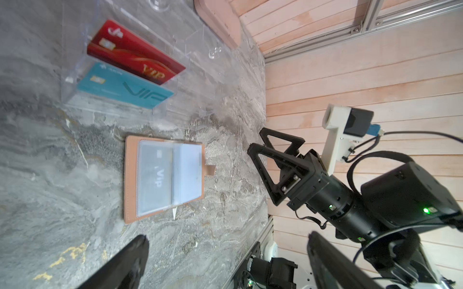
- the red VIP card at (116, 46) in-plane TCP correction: left by 0.101m and up by 0.099m
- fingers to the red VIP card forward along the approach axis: 0.110m
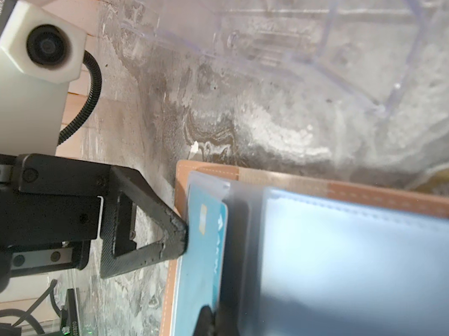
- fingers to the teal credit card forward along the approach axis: 0.028m
